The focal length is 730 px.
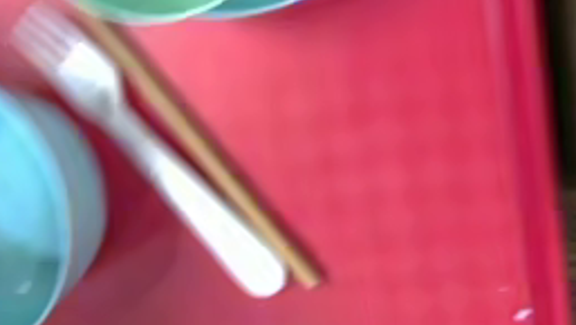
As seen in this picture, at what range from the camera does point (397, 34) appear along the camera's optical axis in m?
0.284

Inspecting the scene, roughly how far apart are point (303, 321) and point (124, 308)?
0.289 ft

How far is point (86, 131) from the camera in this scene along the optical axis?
337 millimetres

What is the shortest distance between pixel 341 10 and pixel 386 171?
0.067m

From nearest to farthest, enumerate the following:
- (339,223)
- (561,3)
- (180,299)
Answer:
1. (561,3)
2. (339,223)
3. (180,299)

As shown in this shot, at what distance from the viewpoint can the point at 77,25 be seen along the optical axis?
1.079 feet

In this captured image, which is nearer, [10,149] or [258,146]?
[258,146]

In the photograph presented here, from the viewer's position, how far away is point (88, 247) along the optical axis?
0.322 m

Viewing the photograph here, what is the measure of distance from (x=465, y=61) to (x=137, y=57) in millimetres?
140

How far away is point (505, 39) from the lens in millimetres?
269

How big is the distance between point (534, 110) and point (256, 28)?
11.7 centimetres

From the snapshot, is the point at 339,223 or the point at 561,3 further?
the point at 339,223

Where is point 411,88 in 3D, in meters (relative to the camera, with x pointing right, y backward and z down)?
(0.049, -0.286, -0.029)

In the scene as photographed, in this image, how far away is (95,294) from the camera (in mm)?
351

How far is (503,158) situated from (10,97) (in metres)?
0.200

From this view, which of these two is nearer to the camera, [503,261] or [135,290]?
[503,261]

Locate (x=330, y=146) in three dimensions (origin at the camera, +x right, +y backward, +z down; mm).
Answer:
(18, -301, -6)

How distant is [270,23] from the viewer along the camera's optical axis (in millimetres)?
301

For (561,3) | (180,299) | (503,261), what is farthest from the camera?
(180,299)

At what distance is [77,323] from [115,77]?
0.123m

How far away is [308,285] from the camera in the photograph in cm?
30.9

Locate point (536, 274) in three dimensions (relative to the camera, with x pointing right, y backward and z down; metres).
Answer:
(0.098, -0.276, 0.044)

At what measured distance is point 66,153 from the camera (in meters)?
0.313
